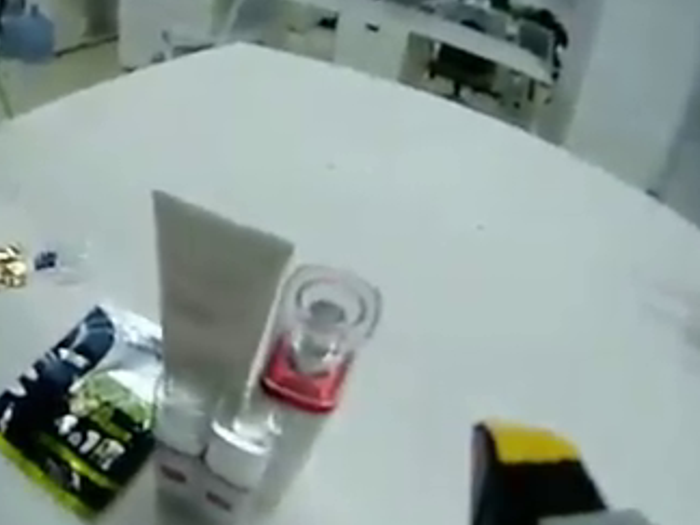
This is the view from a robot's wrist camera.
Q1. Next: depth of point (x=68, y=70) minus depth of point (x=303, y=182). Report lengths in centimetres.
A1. 203.2

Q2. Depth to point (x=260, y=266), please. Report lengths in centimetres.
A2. 16.7

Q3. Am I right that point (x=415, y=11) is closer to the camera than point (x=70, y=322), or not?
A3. No

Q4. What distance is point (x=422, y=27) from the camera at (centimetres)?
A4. 236.3

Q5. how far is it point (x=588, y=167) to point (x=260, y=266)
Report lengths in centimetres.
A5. 105.3

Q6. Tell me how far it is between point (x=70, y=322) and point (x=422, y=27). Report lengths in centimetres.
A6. 256.8

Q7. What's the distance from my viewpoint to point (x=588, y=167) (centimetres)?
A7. 98.2

